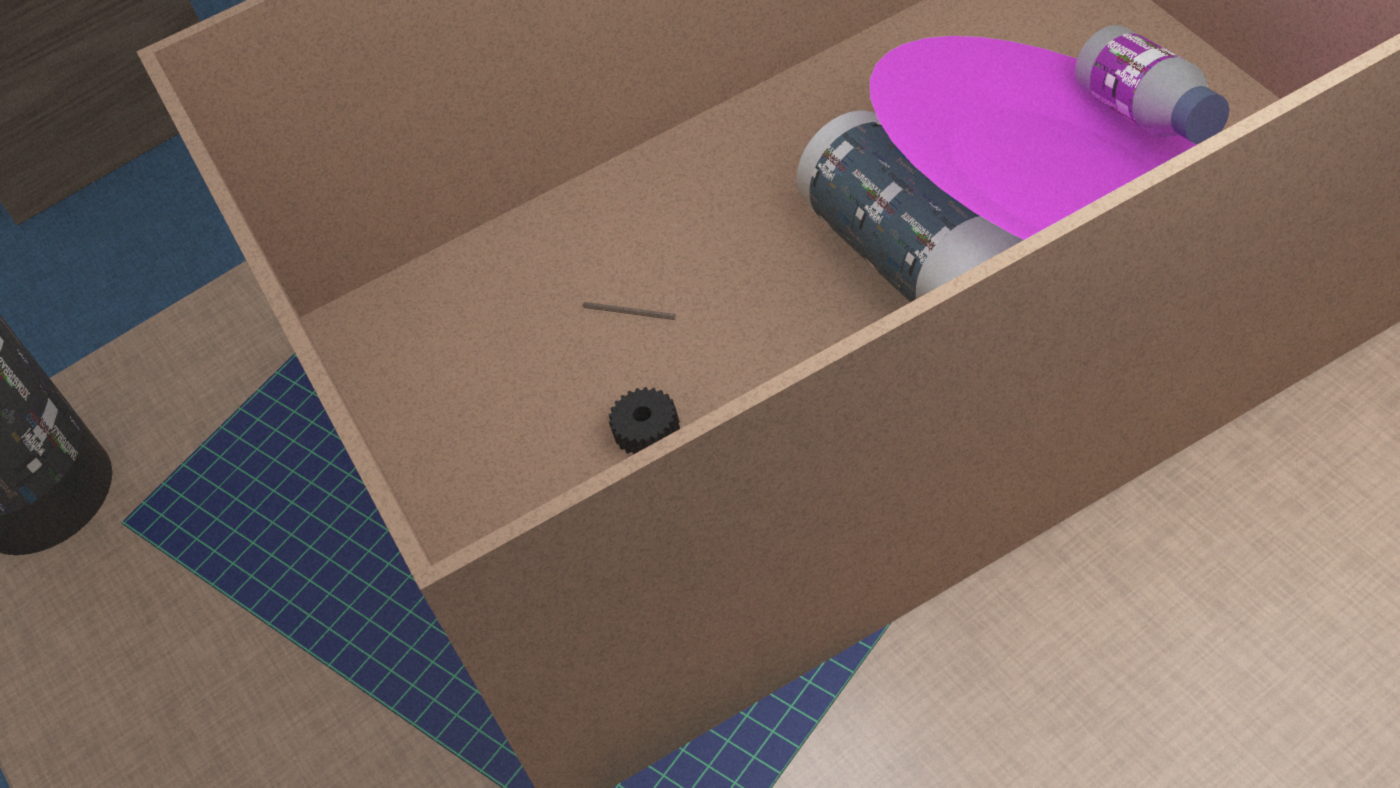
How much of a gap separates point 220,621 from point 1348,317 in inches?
24.83

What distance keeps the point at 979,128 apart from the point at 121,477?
550 millimetres

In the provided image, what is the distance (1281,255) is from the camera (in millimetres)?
774

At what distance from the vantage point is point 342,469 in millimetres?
946

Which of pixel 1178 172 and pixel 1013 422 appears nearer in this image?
pixel 1178 172

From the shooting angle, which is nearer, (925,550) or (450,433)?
(925,550)

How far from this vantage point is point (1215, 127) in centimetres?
91.9

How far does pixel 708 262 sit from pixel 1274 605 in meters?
0.387

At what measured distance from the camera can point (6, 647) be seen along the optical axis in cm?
91.0

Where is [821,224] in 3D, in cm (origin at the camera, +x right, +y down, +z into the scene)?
(7.5, -10.4, 99.8)

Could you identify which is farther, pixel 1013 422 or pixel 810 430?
pixel 1013 422

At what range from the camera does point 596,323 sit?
979 mm

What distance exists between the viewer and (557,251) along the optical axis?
102.1 cm

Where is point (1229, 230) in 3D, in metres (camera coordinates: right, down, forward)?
(0.241, -0.074, 0.736)

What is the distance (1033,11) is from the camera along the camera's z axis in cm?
108.5

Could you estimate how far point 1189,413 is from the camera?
0.835 m

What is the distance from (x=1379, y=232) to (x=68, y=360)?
1.709 meters

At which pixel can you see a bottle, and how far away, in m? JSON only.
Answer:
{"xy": [1150, 85], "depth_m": 0.923}
